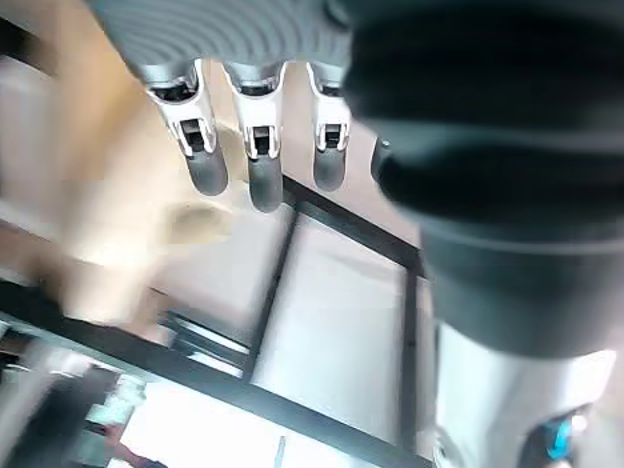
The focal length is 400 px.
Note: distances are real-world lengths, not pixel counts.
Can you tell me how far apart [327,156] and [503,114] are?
0.121m

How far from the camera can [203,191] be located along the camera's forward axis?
0.169m

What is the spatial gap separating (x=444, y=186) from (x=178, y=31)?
0.052 metres

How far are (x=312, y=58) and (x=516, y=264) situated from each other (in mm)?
48

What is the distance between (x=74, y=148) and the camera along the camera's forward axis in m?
0.187

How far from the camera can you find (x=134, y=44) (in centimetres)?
7.6

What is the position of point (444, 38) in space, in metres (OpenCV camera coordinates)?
(0.015, -0.022, 0.048)

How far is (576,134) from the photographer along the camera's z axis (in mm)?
45

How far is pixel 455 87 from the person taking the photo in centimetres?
4.7

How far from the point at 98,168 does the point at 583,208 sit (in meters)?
0.201

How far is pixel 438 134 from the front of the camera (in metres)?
0.050

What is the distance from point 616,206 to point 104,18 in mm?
79

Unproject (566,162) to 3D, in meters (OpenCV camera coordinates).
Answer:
(0.028, -0.008, 0.048)

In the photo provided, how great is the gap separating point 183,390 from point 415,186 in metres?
0.290

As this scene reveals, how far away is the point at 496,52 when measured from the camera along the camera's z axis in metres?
0.046

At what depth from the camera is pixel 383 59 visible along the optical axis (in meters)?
0.052

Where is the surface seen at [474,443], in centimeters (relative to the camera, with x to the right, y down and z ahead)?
(2.8, 3.7, 7.1)

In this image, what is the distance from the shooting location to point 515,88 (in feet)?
0.148
